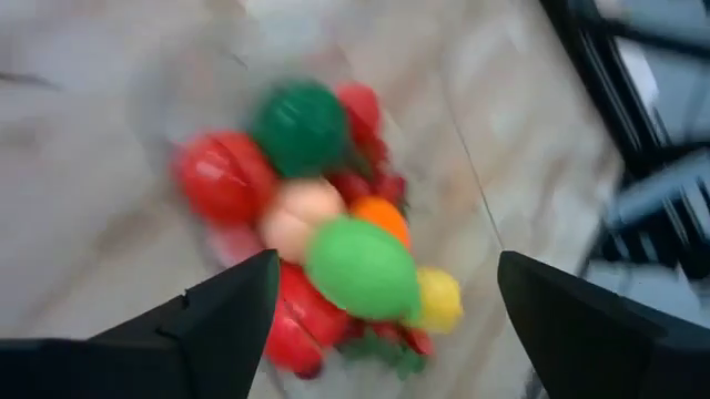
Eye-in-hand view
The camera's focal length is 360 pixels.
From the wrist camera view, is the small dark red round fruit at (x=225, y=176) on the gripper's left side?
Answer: yes
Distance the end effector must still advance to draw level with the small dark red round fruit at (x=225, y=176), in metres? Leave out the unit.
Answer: 0.086
